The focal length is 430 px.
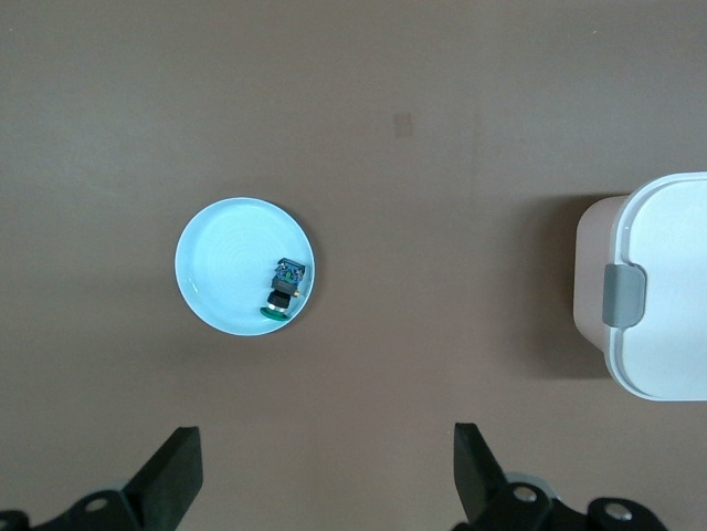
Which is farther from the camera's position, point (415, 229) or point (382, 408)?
point (382, 408)

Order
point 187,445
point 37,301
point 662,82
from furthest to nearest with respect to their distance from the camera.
point 37,301
point 662,82
point 187,445

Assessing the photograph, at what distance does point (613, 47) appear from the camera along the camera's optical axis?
531 millimetres

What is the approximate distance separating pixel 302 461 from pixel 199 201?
1.311 ft

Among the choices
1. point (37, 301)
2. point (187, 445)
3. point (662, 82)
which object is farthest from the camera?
point (37, 301)

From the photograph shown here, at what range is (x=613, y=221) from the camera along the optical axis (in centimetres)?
43.3

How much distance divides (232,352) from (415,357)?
25.8 cm

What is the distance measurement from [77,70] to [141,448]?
20.74 inches

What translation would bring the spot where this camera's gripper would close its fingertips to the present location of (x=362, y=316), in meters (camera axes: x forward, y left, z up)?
(0.428, -0.018, -0.002)

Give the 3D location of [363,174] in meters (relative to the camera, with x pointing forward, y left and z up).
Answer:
(0.560, -0.009, 0.126)

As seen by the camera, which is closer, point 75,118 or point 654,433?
point 75,118

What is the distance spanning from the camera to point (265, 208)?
0.562 metres

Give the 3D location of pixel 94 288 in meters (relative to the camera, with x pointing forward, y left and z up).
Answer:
(0.588, 0.364, -0.024)

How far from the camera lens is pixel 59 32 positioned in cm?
53.3

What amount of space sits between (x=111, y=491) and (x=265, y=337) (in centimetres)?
49.5

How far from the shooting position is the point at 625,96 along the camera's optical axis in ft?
1.774

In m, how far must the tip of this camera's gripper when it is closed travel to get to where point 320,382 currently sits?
0.457

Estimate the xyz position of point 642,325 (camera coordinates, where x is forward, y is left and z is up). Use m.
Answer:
(0.431, -0.290, -0.056)

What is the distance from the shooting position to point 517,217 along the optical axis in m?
0.568

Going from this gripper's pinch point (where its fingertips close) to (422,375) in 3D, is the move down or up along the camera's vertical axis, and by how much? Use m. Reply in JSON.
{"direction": "down", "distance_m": 0.086}

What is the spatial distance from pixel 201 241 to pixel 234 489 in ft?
1.226

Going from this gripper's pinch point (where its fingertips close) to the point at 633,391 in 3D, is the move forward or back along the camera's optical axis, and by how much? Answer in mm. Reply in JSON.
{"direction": "forward", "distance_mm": 286}

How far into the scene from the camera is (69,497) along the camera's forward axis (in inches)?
25.31

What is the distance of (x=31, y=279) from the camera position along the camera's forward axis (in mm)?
587

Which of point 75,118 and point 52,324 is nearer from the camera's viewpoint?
point 75,118

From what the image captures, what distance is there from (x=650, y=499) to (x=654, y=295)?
15.95 inches

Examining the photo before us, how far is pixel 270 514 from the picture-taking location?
645 mm
